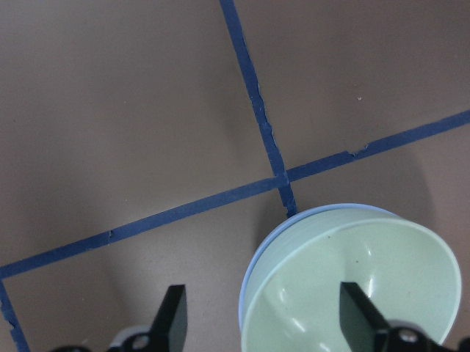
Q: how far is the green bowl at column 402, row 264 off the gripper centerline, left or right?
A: right by 101 millimeters
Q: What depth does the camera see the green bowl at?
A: 233 millimeters
